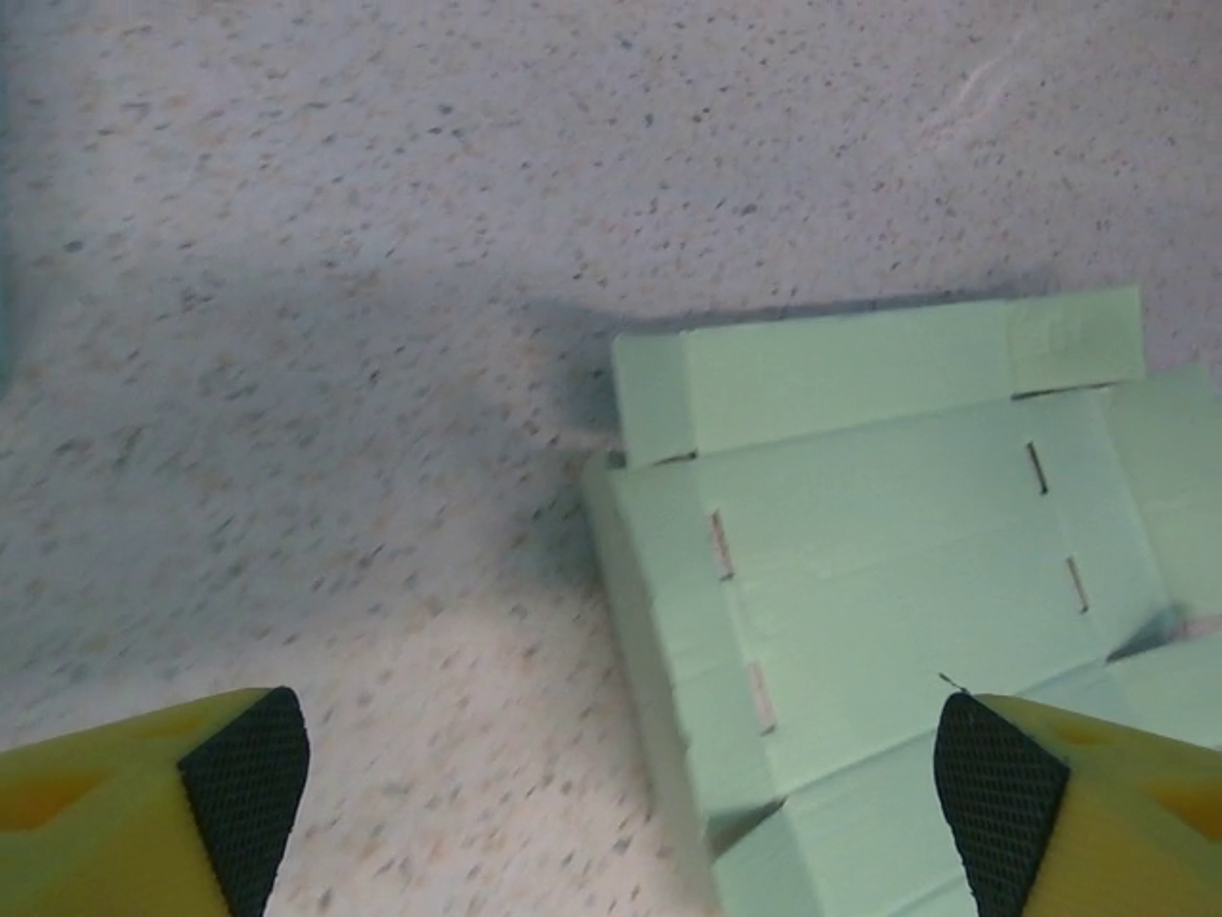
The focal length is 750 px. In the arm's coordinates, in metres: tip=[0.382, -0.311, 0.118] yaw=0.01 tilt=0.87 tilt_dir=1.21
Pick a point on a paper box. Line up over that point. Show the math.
Paper box: pixel (854, 511)
Where the gripper would land: (455, 715)
Error right in the picture ≈ 0.127 m
Error up in the picture ≈ 0.064 m
Picture right, in the arm's axes = (cos(yaw), sin(yaw)) = (cos(0.01), sin(0.01)) = (1.000, 0.010)
Picture up, in the arm's axes = (-sin(yaw), cos(yaw)) = (-0.010, 1.000)
Move = error right × picture right + error up × picture up = 0.127 × (1.000, 0.010) + 0.064 × (-0.010, 1.000) = (0.126, 0.065) m
Target = tip + move = (0.382, -0.311) + (0.126, 0.065) = (0.508, -0.246) m
Distance to move = √(0.126² + 0.065²) = 0.142 m
Lined up before the move (within 0.02 m)? 0.142 ≥ 0.02, so no
